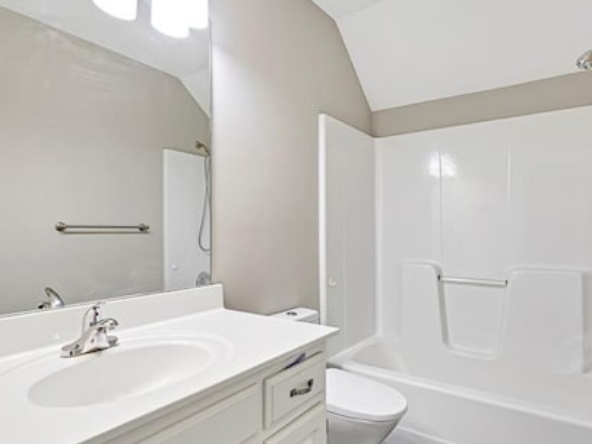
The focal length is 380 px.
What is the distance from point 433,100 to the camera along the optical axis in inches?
104

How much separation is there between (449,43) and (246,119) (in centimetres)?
142

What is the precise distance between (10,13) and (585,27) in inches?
99.7

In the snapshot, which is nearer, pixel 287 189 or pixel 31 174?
pixel 31 174

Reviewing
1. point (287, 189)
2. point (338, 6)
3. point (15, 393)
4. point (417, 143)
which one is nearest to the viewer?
point (15, 393)

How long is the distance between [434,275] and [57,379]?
90.1 inches

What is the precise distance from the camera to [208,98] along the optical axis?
4.98ft

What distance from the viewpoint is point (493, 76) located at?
2.42m

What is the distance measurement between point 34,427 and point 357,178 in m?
2.25

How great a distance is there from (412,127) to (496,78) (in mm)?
564

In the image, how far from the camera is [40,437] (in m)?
0.55

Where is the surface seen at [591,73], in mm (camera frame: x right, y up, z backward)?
(1642, 828, -2218)

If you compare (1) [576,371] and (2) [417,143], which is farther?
(2) [417,143]

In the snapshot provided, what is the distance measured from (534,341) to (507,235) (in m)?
0.63

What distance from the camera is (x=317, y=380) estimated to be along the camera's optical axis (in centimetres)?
112

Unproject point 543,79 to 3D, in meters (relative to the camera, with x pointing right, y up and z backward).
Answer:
(1.46, 0.84, -2.34)

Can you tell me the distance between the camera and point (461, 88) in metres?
2.53

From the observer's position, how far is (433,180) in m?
2.65

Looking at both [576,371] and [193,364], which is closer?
[193,364]

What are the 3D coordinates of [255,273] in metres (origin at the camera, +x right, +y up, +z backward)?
(-0.19, -0.24, -1.70)

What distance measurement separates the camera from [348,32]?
2453 millimetres

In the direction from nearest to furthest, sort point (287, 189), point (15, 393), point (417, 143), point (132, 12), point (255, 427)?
point (15, 393) → point (255, 427) → point (132, 12) → point (287, 189) → point (417, 143)

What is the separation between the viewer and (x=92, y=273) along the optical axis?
1124mm
